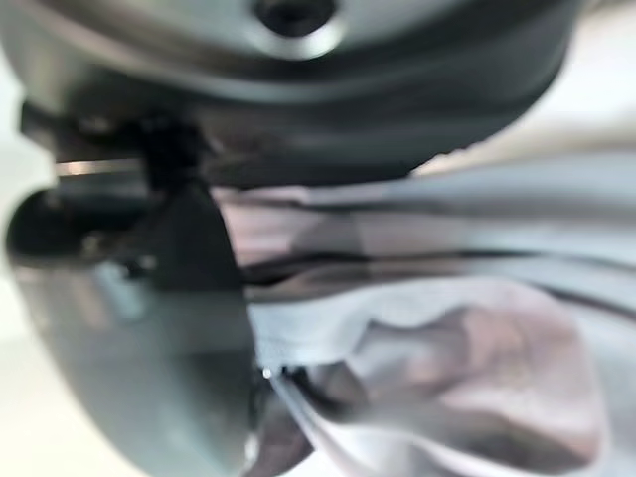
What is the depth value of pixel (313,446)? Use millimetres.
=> 113
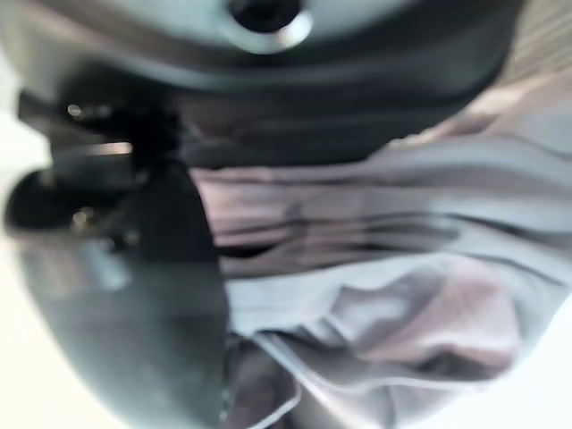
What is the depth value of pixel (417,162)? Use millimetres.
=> 117
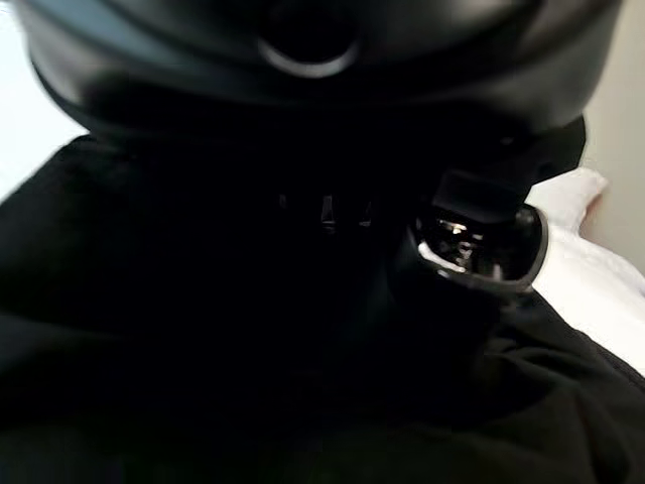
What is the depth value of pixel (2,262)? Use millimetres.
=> 52
